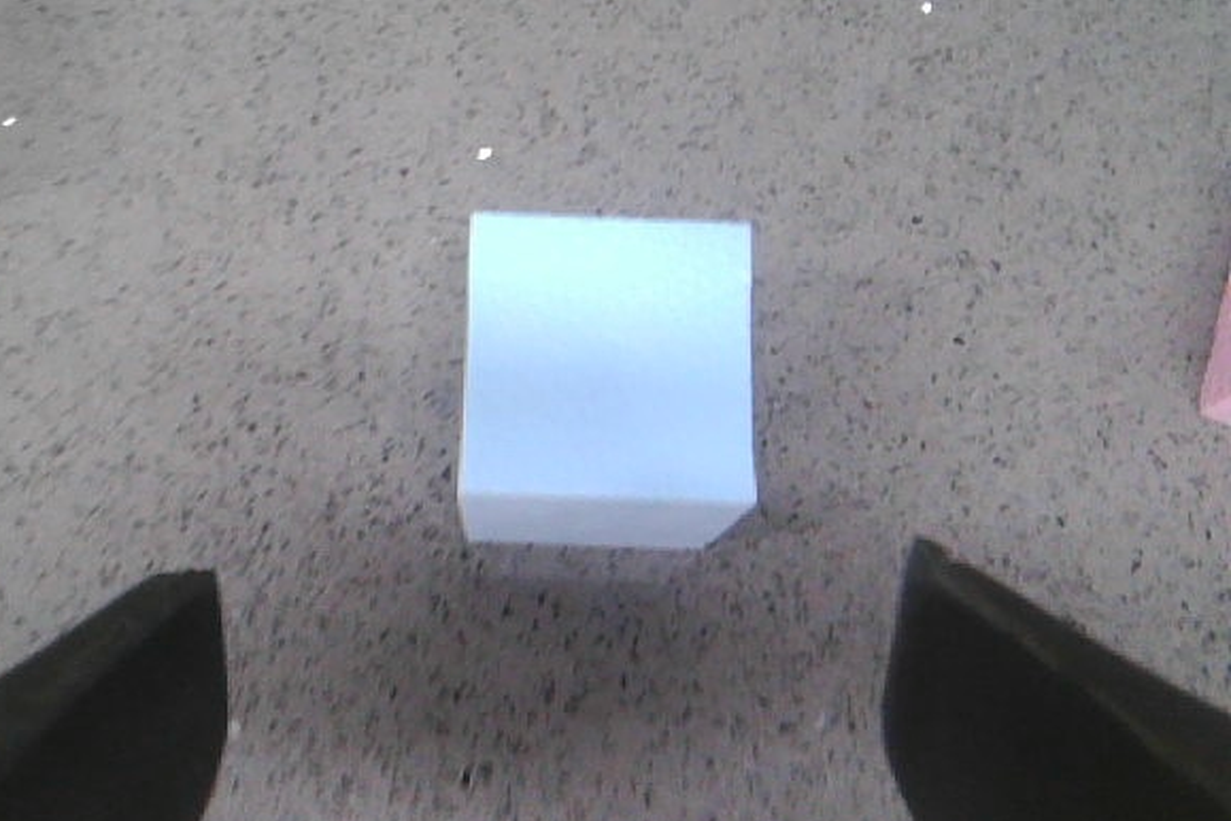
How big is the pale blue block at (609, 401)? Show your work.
True size ≈ 7.7 cm
Edges: (605, 545), (616, 220)
Size in pixels = √((616 - 605)² + (545 - 220)²) = 325 px
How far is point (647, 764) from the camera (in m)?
0.246
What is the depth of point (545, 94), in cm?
30.3
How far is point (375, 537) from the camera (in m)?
0.261
